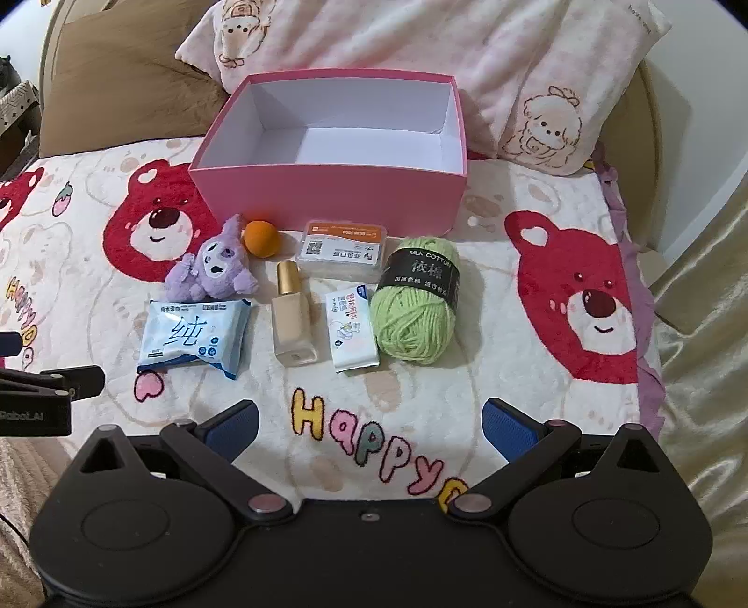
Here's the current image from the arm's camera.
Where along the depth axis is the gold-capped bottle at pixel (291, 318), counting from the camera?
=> Looks like 13.0 in.
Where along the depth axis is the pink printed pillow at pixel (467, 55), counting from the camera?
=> Looks like 14.0 in.
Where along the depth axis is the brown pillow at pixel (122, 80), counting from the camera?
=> Looks like 15.7 in.
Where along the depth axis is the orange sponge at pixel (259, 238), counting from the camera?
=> Looks like 14.3 in.
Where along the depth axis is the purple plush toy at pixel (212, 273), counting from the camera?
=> Looks like 13.4 in.
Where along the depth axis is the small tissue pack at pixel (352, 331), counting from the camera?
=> Looks like 12.8 in.
